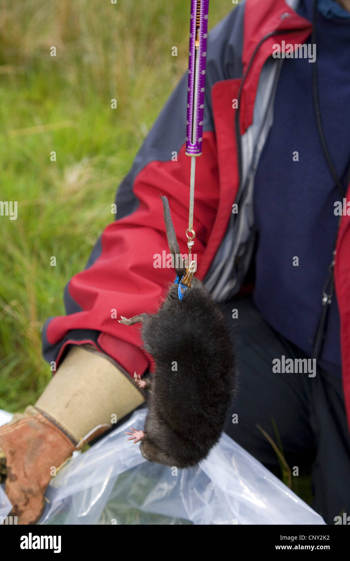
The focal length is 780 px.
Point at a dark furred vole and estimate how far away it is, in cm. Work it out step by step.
Pixel: (185, 372)
Edge pixels: (165, 197), (183, 466)
Size in pixels = √((183 − 165)² + (466 − 197)²) = 270 px
Real size ≈ 24.5 cm
Distance = focal length × real size ÷ size in pixels = 780 × 24.5 ÷ 270 = 70.8 cm
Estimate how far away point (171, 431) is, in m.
0.72
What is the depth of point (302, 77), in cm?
91.9
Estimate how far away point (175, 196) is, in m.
0.92
